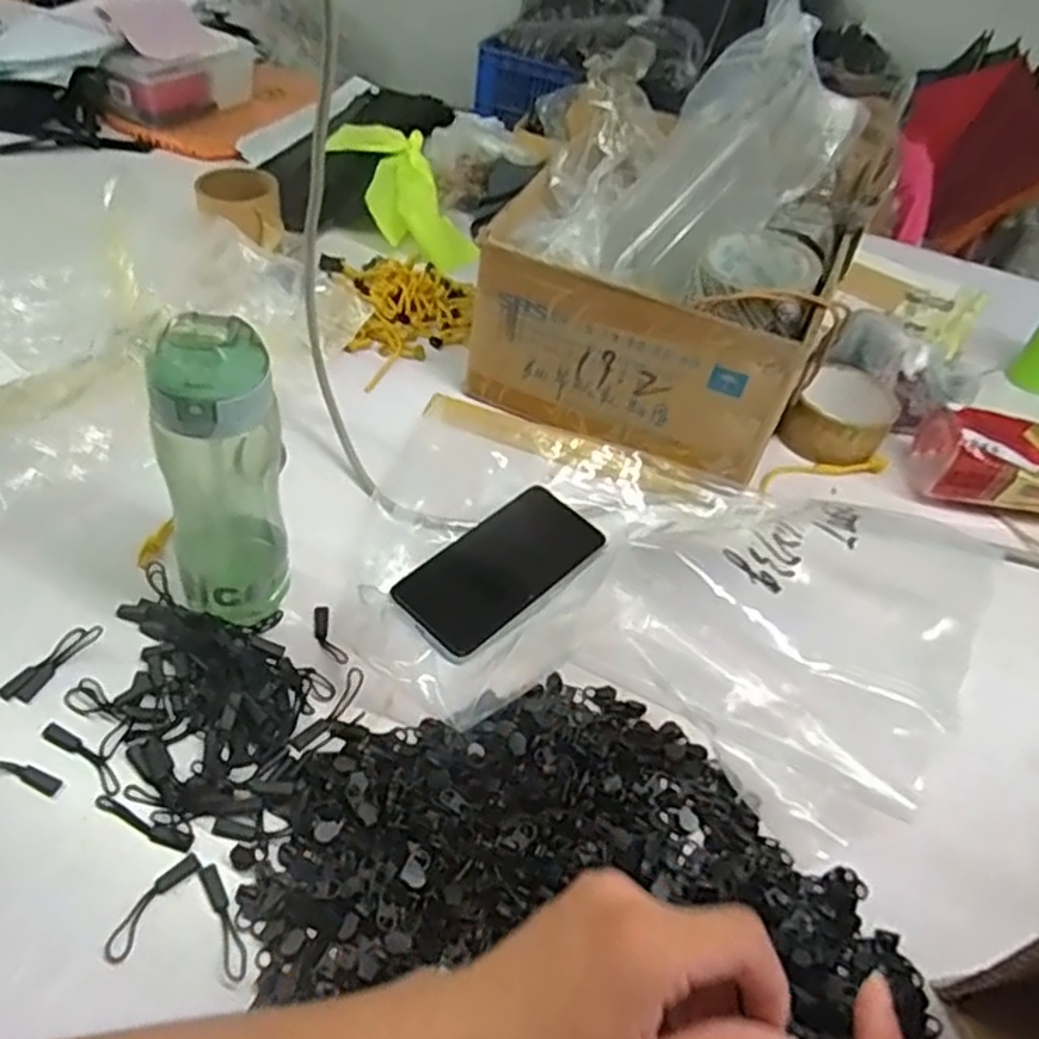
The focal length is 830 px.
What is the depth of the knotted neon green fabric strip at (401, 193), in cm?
97.5
